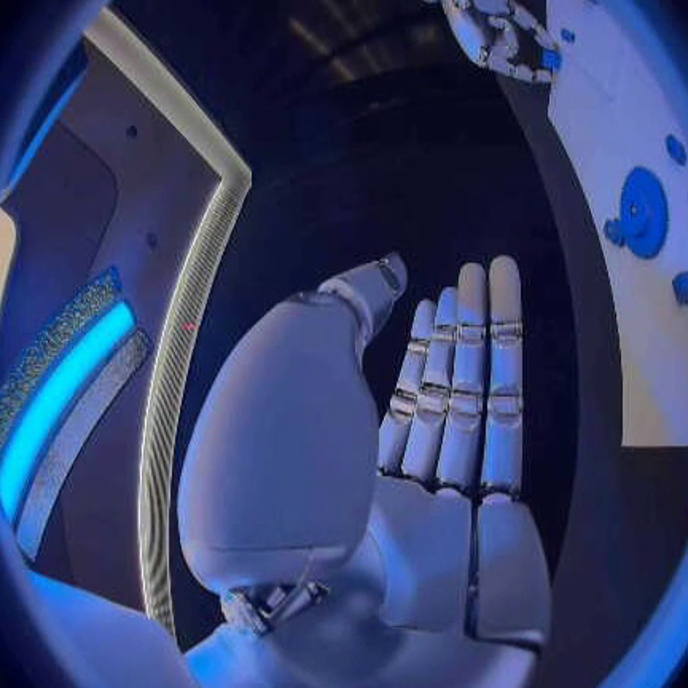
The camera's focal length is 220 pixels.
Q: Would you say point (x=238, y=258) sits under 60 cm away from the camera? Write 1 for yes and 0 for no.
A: 0
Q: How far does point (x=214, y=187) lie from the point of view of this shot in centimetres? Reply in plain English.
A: From where the picture was taken, point (x=214, y=187) is about 133.9 cm away.
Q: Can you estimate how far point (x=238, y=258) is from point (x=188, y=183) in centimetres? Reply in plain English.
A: The 3D distance between point (x=188, y=183) and point (x=238, y=258) comes to 69.2 cm.
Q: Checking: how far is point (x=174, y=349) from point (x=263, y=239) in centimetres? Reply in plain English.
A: Straight-line distance, point (x=174, y=349) to point (x=263, y=239): 78.2 cm.
